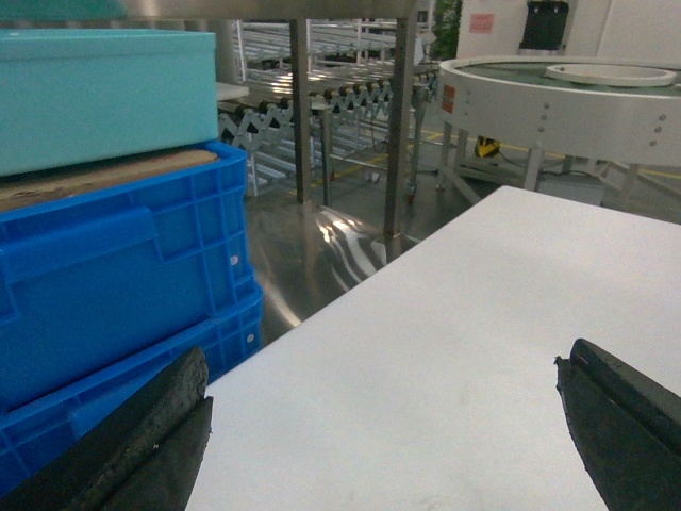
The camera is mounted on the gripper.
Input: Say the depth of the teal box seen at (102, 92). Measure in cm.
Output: 37.2
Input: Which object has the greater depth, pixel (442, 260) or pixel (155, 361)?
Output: pixel (442, 260)
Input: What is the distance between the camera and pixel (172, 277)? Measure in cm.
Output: 40.2
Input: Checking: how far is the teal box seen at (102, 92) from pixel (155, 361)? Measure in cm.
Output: 24.8
